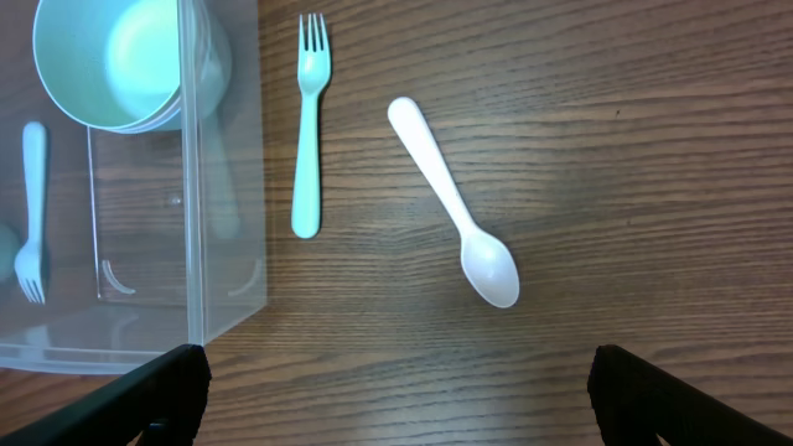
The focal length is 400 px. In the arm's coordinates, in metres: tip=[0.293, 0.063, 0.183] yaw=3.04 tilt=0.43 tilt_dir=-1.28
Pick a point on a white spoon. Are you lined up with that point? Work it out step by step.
White spoon: pixel (486, 258)
Going straight down, the gripper lands at: (441, 260)
Error right in the image ~ 0.031 m
Error up in the image ~ 0.003 m
Image right, in the arm's axes = (cos(yaw), sin(yaw)) = (cos(3.04), sin(3.04)) = (-0.995, 0.101)
Image up, in the arm's axes = (-sin(yaw), cos(yaw)) = (-0.101, -0.995)
Move = error right * image right + error up * image up = 0.031 * (-0.995, 0.101) + 0.003 * (-0.101, -0.995) = (-0.031, 0.000) m
Goal = tip + move = (0.293, 0.063) + (-0.031, 0.000) = (0.262, 0.063) m
Length of the move = sqrt((-0.031)**2 + 0.000**2) = 0.031 m
Lined up (within 0.02 m)? 0.031 >= 0.02, so no
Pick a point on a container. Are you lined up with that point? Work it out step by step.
Container: pixel (155, 259)
Going straight down, the gripper lands at: (441, 260)
Error right in the image ~ -0.236 m
Error up in the image ~ -0.006 m
Image right, in the arm's axes = (cos(yaw), sin(yaw)) = (cos(3.04), sin(3.04)) = (-0.995, 0.101)
Image up, in the arm's axes = (-sin(yaw), cos(yaw)) = (-0.101, -0.995)
Move = error right * image right + error up * image up = -0.236 * (-0.995, 0.101) + (-0.006) * (-0.101, -0.995) = (0.235, -0.018) m
Goal = tip + move = (0.293, 0.063) + (0.235, -0.018) = (0.528, 0.045) m
Length of the move = sqrt(0.235**2 + (-0.018)**2) = 0.236 m
Lined up (within 0.02 m)? 0.236 >= 0.02, so no
